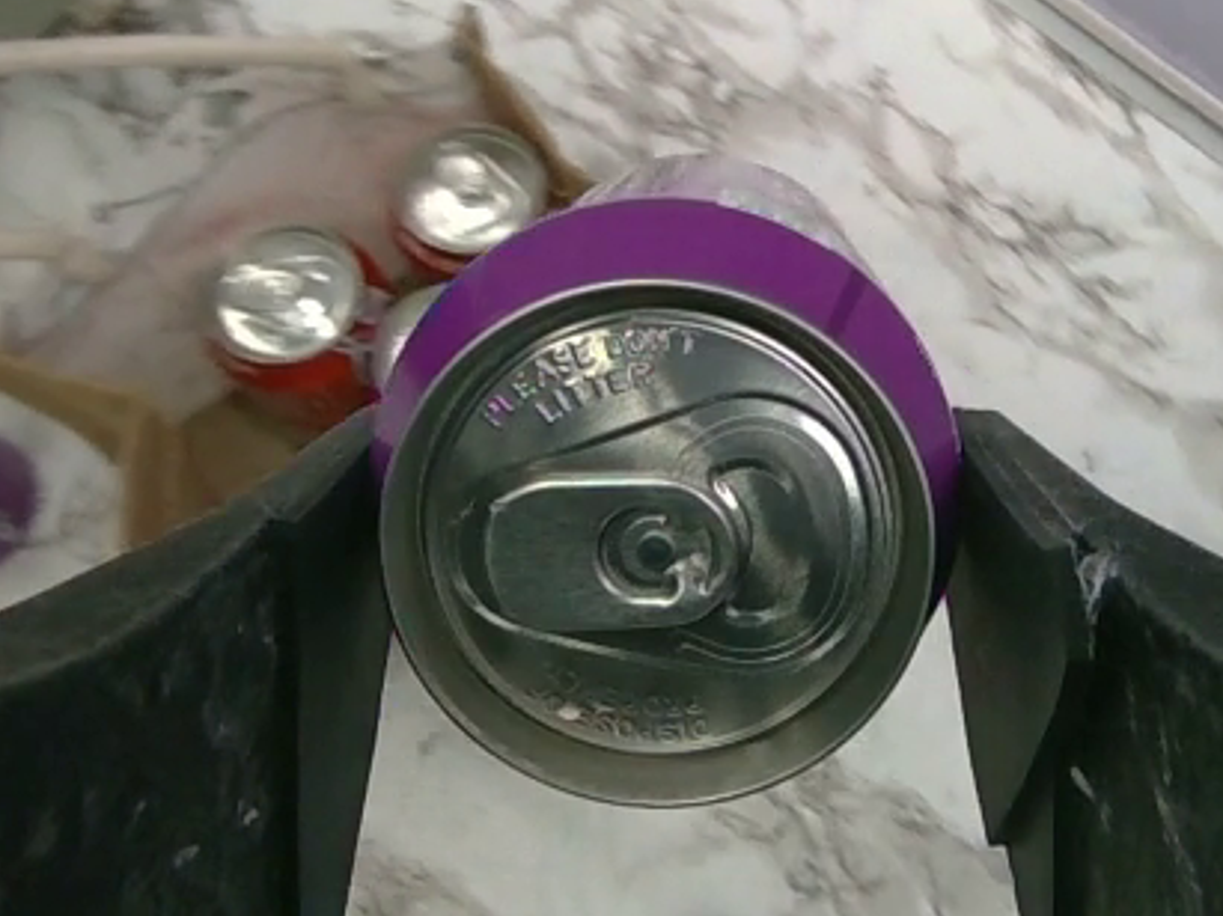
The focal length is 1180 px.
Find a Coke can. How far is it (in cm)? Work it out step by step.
Location: (299, 292)
Edge pixels: (277, 415), (310, 231)
Span in pixels = sqrt((310 - 277)^2 + (415 - 231)^2) = 187 px
Physical span: about 6.9 cm
Distance = focal length * physical span / span in pixels = 1180 * 6.9 / 187 = 43.5 cm
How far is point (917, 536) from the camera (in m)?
0.119
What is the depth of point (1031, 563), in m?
0.102
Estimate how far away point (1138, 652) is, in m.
0.080
